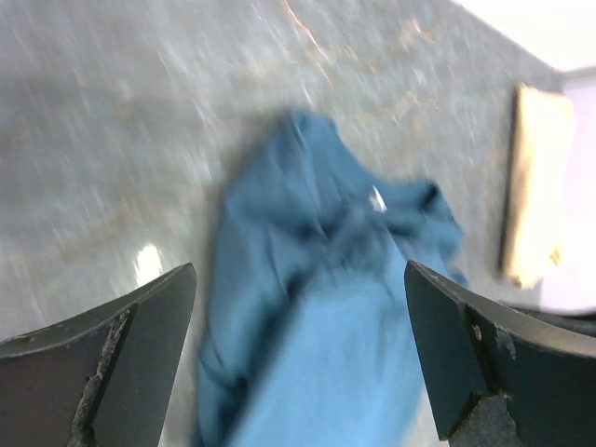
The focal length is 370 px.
The spot at pixel <98, 416> vs the spot at pixel <318, 229>: is the first one nearer the camera? Reply YES or NO.

YES.

camera to the spot at pixel <358, 88> distance pls

30.4cm.

In this image, which is closer: the spot at pixel <236, 362> or the spot at pixel <486, 310>?

The spot at pixel <486, 310>.

Does the spot at pixel <508, 168> lie farther from the camera than the spot at pixel <302, 210>? Reply YES or NO.

YES.

Measure the spot at pixel <302, 210> to the spot at pixel <358, 88>, straight line.

12.7cm.

What distance separates the spot at pixel <508, 168> from the spot at pixel <98, 416>?

58.3cm.

How far does the spot at pixel <236, 362> sit from the spot at pixel <318, 229>?

10.2cm.

